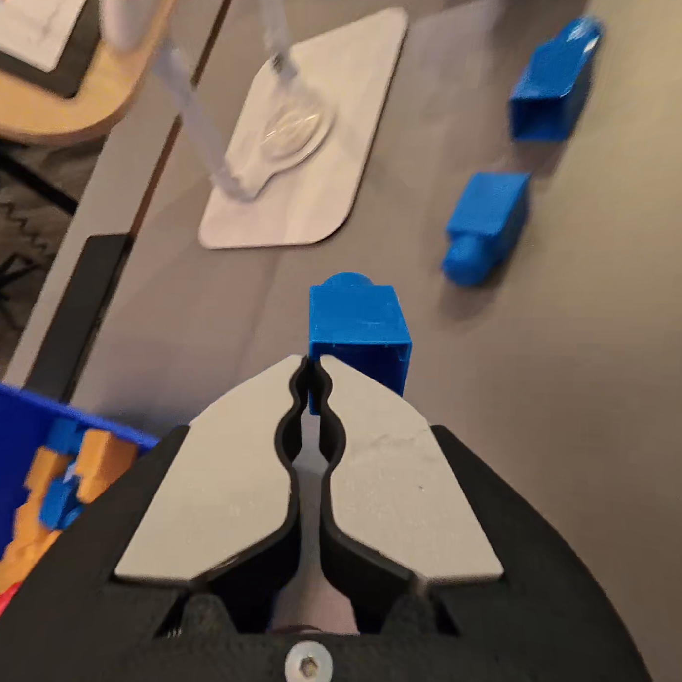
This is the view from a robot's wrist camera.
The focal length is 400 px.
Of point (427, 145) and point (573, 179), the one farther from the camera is point (427, 145).
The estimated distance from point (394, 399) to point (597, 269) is 18.5 cm.
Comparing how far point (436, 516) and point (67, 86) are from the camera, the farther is point (67, 86).
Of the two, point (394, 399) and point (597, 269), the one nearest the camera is point (394, 399).
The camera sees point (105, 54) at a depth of 21.0 cm.
